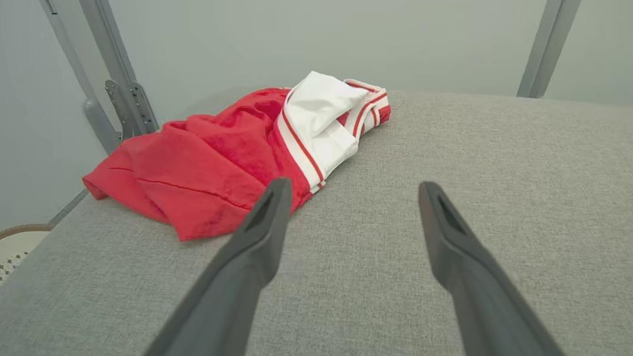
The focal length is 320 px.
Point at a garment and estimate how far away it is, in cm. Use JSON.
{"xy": [190, 173], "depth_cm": 23.5}
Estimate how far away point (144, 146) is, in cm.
25.5
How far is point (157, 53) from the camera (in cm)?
63.2
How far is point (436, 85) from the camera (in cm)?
69.5
